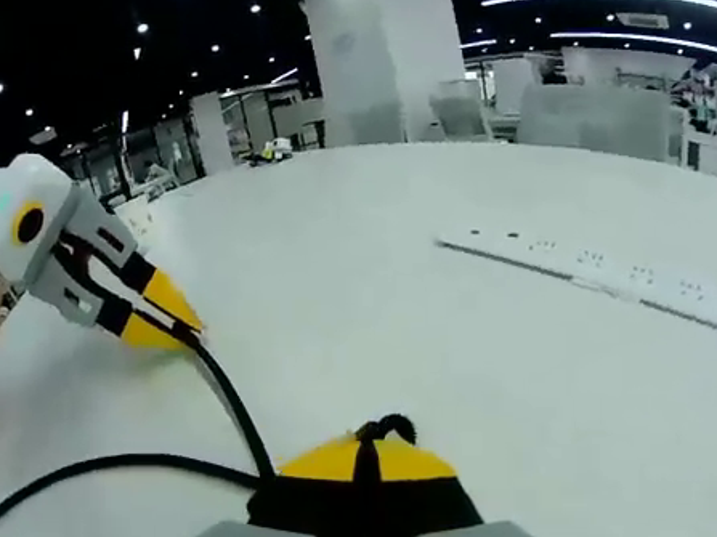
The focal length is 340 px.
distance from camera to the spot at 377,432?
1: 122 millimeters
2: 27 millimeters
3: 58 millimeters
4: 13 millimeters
1
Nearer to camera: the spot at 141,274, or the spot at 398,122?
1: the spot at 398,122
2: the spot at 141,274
2
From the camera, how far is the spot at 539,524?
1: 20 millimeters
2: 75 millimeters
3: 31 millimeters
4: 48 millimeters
2
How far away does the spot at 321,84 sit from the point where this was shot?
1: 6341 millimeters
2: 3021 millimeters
2
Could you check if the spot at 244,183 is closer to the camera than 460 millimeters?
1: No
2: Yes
1
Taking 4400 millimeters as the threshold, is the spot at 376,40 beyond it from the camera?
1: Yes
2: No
2
